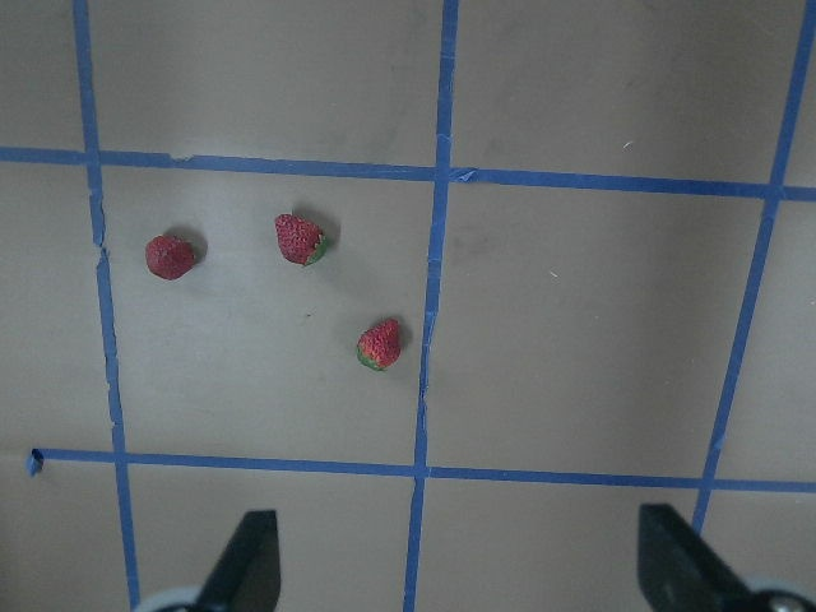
### Is the strawberry at (301, 241)'s width under 7.1 cm? Reply YES or NO.
YES

### What's the camera depth reading for the strawberry at (301, 241)? Tell me briefly.
Its depth is about 39.7 cm.

